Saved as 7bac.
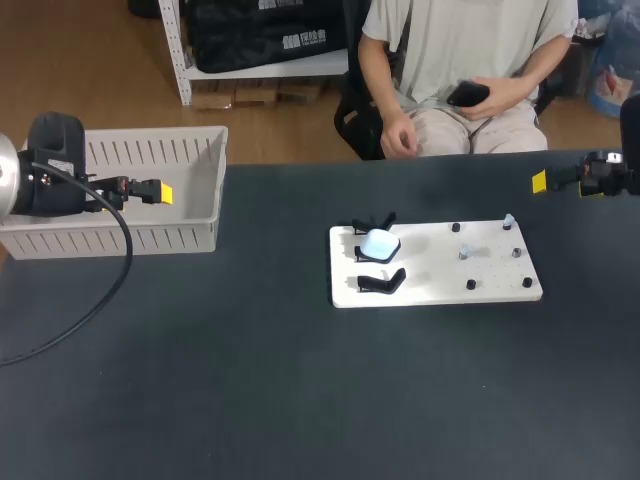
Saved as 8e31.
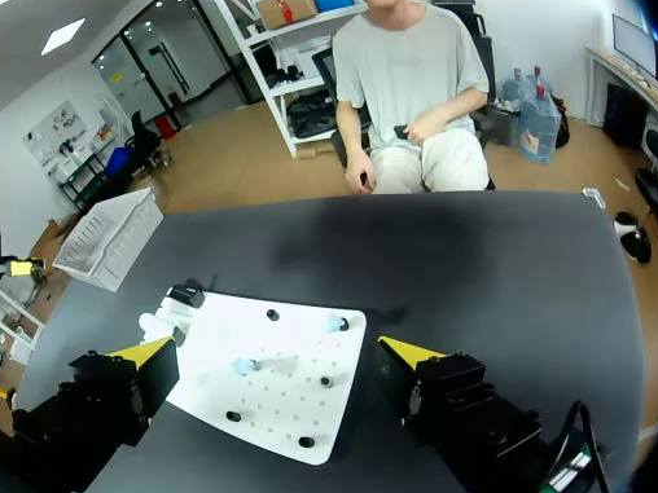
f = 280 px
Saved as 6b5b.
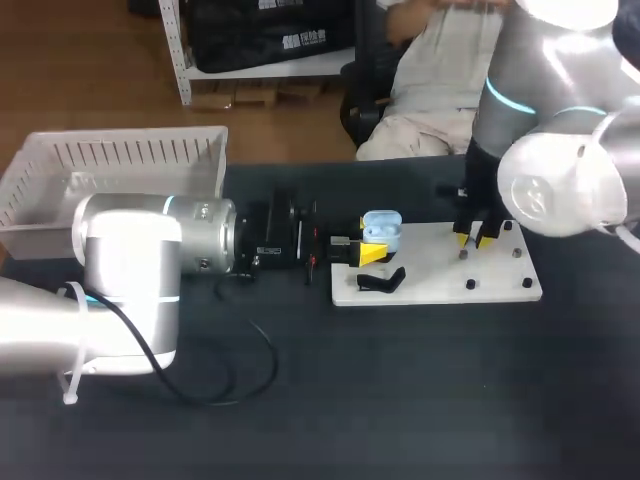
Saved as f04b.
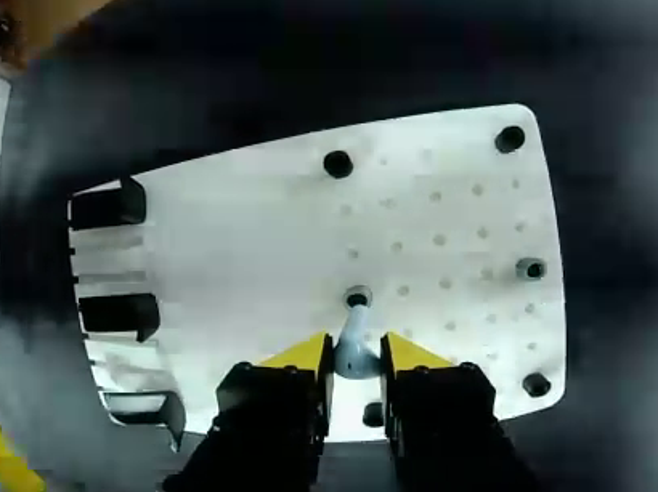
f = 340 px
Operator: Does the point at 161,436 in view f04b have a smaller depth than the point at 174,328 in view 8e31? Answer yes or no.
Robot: yes
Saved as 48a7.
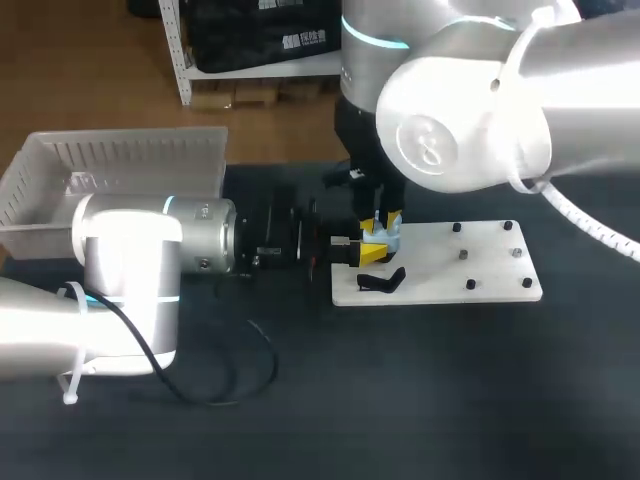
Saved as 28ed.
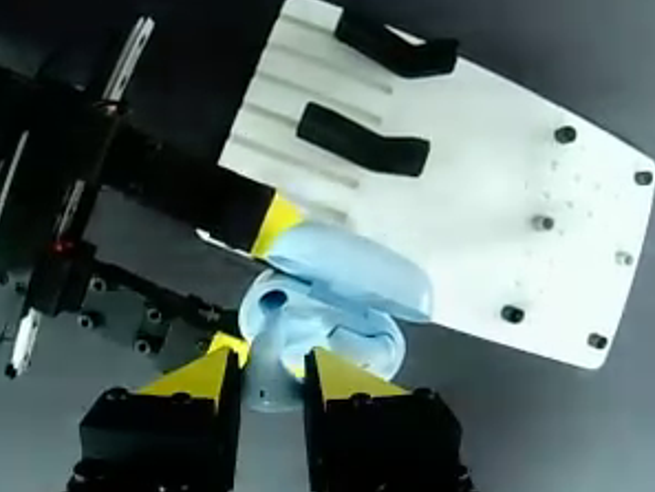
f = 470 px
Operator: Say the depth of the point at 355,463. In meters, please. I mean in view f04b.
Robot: 0.163 metres
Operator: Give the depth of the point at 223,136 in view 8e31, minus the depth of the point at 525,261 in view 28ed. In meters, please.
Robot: 2.598 metres
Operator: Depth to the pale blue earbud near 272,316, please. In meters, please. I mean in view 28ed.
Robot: 0.132 metres
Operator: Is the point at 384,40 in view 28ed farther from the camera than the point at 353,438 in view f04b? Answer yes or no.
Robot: yes
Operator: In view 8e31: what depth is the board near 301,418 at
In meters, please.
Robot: 0.217 metres
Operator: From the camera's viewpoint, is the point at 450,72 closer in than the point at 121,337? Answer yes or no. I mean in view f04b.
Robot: yes
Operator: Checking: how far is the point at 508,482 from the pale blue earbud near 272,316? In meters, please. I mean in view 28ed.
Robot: 0.275 metres
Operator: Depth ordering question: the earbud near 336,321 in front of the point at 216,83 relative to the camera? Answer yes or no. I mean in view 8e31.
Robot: yes
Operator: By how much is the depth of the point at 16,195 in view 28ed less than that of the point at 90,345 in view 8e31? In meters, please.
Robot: 0.230 metres
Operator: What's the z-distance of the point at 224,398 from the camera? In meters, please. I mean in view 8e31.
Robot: 0.243 metres
